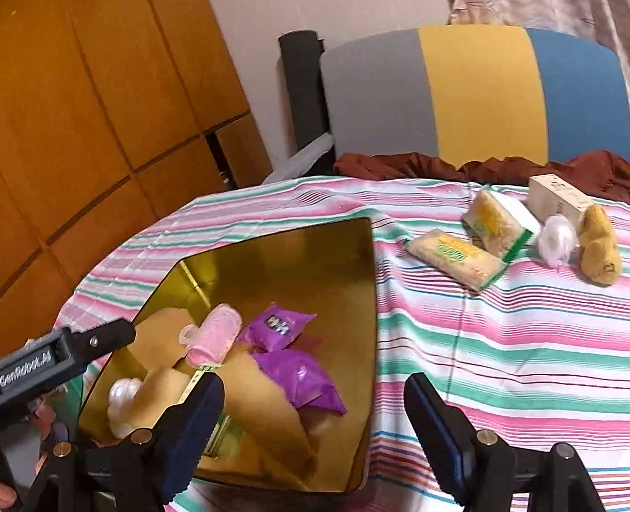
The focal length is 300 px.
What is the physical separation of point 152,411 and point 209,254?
23.4cm

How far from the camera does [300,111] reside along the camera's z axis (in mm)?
1134

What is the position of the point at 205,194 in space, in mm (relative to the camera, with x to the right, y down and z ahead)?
(-445, -262, 1153)

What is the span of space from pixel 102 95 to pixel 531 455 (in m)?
1.157

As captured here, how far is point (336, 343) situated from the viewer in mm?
257

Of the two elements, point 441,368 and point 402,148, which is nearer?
point 441,368

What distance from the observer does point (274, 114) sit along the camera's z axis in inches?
54.43

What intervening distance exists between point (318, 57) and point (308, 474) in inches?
50.20

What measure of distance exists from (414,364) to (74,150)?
995mm

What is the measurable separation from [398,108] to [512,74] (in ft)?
1.358

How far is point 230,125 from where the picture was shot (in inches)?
49.32

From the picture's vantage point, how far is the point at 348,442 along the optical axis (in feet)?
0.582

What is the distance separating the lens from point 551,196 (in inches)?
11.09

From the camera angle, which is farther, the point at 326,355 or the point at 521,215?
the point at 521,215

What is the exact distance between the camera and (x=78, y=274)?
0.674 m

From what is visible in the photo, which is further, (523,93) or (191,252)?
(523,93)

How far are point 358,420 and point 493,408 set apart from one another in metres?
0.100

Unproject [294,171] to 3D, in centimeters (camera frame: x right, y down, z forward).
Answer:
(-5.6, -24.2, 82.8)

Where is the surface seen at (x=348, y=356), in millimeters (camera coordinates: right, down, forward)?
(29, 85, 242)

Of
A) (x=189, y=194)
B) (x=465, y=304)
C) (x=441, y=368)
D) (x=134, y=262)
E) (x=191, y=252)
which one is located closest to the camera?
(x=441, y=368)

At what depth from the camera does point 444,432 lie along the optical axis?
0.070 metres

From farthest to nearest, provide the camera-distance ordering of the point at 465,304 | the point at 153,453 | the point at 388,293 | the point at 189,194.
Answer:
the point at 189,194 → the point at 388,293 → the point at 465,304 → the point at 153,453

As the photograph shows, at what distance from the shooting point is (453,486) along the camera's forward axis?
5.5 cm
